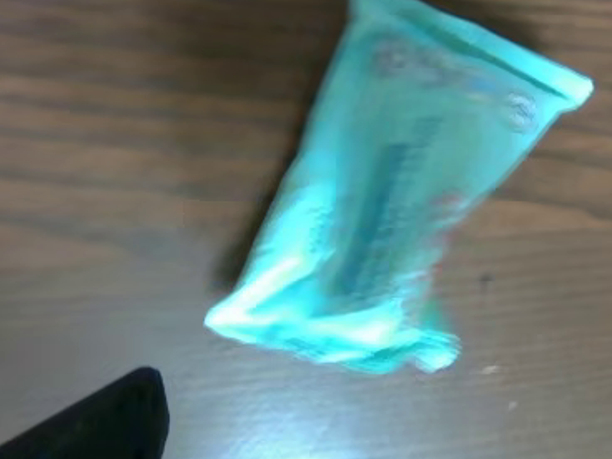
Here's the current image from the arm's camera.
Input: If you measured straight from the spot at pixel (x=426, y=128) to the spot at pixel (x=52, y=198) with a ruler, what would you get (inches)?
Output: About 4.9 in apart.
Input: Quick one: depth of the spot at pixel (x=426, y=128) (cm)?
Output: About 16.3 cm from the camera.
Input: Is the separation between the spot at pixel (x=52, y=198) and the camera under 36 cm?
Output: Yes
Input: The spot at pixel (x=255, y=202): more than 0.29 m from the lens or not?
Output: No
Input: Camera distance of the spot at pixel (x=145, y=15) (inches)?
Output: It's 7.4 in away.
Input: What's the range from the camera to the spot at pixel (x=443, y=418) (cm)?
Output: I'd estimate 20.4 cm.
